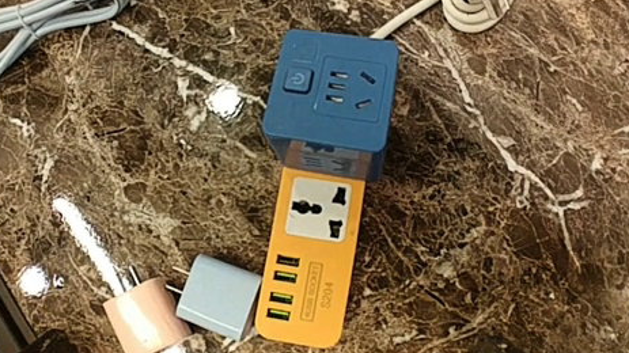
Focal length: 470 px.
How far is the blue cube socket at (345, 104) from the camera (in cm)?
22.5
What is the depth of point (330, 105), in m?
0.22
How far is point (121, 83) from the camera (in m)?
0.34
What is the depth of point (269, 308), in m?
0.25
